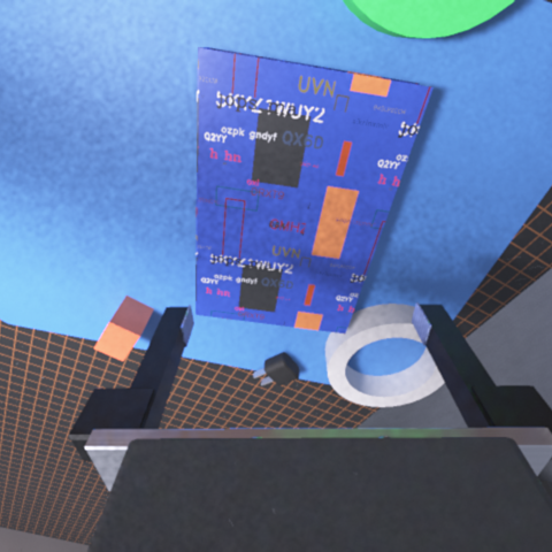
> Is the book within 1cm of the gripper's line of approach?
no
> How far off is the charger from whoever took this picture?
30.7cm
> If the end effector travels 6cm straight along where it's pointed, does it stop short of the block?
yes
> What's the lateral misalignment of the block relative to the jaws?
left by 12.9cm
